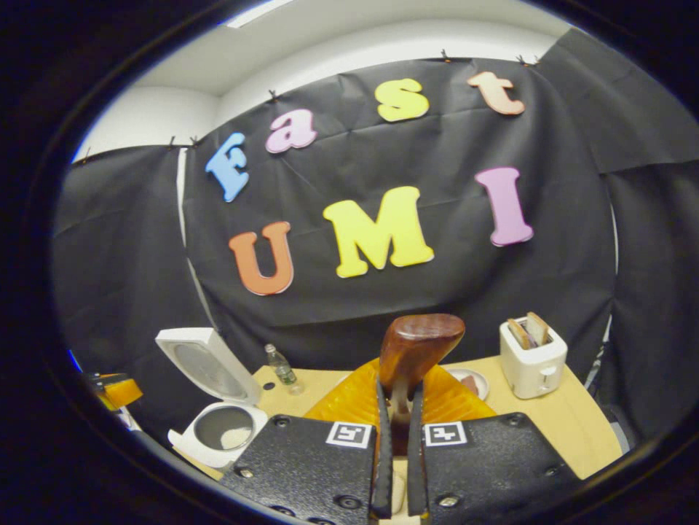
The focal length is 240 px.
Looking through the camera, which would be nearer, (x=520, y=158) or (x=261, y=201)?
(x=520, y=158)

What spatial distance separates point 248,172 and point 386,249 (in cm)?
71.6

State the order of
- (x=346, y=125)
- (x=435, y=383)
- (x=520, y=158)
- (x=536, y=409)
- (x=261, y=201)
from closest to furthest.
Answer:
(x=435, y=383)
(x=536, y=409)
(x=520, y=158)
(x=346, y=125)
(x=261, y=201)

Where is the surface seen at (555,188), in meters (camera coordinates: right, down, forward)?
(0.733, -0.325, 0.560)

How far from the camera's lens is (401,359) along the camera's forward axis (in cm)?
8.0

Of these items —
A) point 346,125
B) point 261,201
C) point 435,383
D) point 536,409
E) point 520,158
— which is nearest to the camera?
point 435,383

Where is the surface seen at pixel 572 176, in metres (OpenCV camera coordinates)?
(0.824, -0.395, 0.518)

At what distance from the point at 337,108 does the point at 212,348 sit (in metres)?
1.014

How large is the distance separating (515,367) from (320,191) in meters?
0.885

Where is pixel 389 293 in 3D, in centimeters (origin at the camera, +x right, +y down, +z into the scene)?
(13.9, 12.3, 80.0)

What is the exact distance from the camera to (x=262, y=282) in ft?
3.050

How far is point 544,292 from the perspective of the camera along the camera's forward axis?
613 mm

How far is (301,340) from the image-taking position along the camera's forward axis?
923mm

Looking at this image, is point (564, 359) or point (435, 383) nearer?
point (435, 383)

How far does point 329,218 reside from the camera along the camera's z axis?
848mm

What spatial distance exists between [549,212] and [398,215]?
1.848 ft

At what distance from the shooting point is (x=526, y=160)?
0.589 meters

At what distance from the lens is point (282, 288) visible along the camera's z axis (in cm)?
91.6

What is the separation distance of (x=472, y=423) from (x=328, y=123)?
104.1 cm

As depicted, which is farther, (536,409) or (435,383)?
(536,409)

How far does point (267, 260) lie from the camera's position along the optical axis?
91.8 cm

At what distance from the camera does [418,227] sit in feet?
2.492

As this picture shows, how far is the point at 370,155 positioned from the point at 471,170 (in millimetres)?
371
